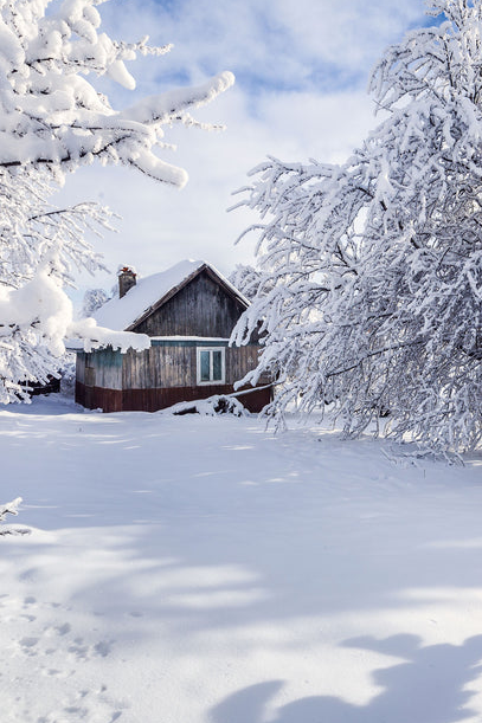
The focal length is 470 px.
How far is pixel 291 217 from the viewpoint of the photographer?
30.8 ft

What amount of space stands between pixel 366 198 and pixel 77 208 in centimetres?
745

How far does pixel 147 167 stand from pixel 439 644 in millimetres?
3269

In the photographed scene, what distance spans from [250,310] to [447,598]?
25.4 ft

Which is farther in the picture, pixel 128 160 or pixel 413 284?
pixel 413 284

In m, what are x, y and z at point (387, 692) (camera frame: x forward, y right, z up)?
(2.31, 0.73, -1.65)

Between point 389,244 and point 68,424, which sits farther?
point 68,424

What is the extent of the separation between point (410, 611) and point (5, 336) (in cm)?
300

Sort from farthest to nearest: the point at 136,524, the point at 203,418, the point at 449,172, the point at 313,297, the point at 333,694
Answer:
1. the point at 203,418
2. the point at 313,297
3. the point at 449,172
4. the point at 136,524
5. the point at 333,694

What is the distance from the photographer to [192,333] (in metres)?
17.9

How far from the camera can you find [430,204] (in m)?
7.92

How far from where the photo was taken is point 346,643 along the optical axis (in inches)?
106

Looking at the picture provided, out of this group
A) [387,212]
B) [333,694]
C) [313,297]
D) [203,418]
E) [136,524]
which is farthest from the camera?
[203,418]

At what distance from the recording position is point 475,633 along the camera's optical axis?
9.23 ft

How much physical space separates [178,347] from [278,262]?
7.79 meters

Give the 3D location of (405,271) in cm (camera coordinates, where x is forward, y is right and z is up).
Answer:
(856, 298, 162)

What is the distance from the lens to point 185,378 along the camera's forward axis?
1758cm

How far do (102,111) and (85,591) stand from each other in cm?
319

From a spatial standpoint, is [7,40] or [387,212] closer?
[7,40]

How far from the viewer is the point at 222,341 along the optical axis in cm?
1855

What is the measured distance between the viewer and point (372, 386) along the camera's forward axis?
32.8 feet

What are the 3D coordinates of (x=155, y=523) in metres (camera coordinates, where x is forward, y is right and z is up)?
(4.84, -0.88, -1.67)

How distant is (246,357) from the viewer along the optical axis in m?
19.3
